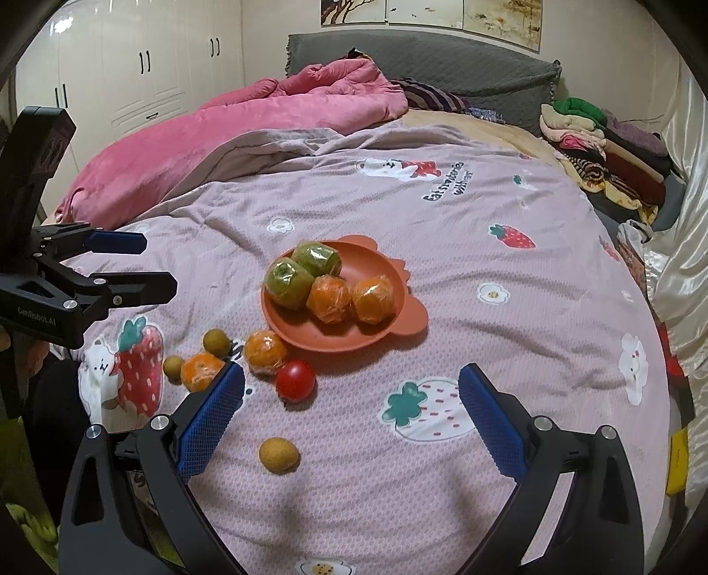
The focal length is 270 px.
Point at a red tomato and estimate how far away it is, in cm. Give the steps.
Pixel: (295, 381)
Opposite edges: (286, 361), (303, 401)
Apparent size = sqrt((303 - 286)^2 + (401 - 361)^2) = 43 px
Physical size ≈ 3.2 cm
Depth = focal length * physical size / apparent size = 270 * 3.2 / 43 = 20.1 cm
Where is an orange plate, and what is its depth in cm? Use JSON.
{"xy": [398, 325], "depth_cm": 21.3}
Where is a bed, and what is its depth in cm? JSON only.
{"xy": [487, 221], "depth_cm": 35.9}
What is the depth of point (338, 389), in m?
0.199
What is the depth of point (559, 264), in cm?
29.0
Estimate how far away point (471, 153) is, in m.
0.605
